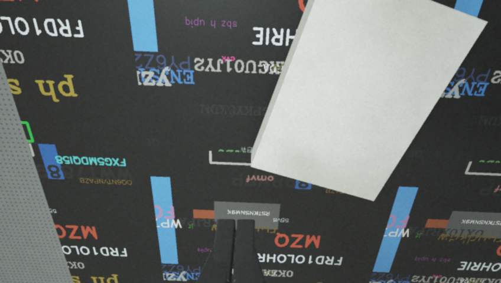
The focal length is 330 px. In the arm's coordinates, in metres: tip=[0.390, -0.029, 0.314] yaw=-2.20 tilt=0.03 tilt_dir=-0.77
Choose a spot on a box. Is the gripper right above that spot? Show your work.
Box: at (360, 89)
Where the gripper would land: (247, 77)
Offset right in the picture ≈ 0.116 m
Offset up in the picture ≈ 0.000 m
Picture right, in the arm's axes = (cos(yaw), sin(yaw)) = (cos(-2.20), sin(-2.20)) = (-0.589, -0.808)
Picture up, in the arm's axes = (-sin(yaw), cos(yaw)) = (0.808, -0.589)
Move = offset right × picture right + offset up × picture up = 0.116 × (-0.589, -0.808) + 0.000 × (0.808, -0.589) = (-0.068, -0.094) m
Target = tip + move = (0.390, -0.029) + (-0.068, -0.094) = (0.322, -0.123) m
Length of the move = √((-0.068)² + (-0.094)²) = 0.116 m
Lined up (within 0.02 m)? 0.116 ≥ 0.02, so no
